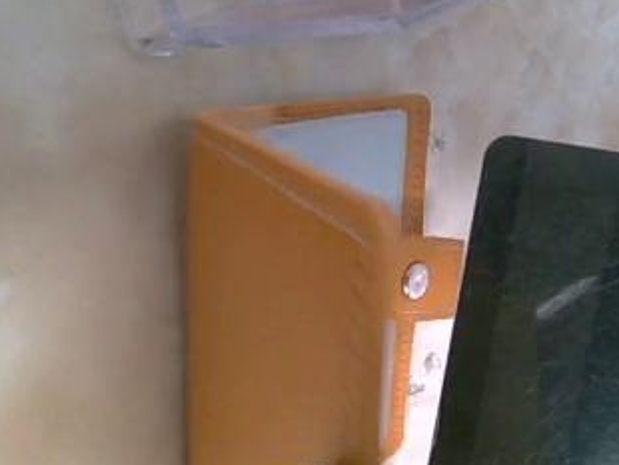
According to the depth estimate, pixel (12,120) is 0.127 meters from the camera.
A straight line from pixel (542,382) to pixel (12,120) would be 0.090 meters long.
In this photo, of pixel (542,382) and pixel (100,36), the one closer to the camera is pixel (542,382).
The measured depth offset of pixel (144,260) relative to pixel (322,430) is 0.053 meters.
